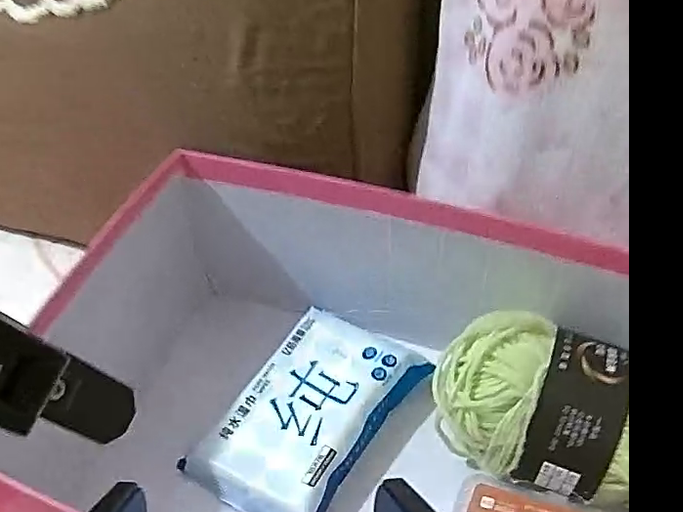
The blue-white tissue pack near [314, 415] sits 357 mm from the camera.
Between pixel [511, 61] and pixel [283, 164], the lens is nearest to pixel [511, 61].
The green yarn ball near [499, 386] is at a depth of 315 mm.
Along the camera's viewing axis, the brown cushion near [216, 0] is 349 mm out.
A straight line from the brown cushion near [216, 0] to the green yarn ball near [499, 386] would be 230 mm long.
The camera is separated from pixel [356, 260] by 386 mm.
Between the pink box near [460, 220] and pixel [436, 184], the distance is 40 mm.
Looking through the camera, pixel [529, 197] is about 336 mm away.
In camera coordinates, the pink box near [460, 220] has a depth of 342 mm.
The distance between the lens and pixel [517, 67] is 311 mm.
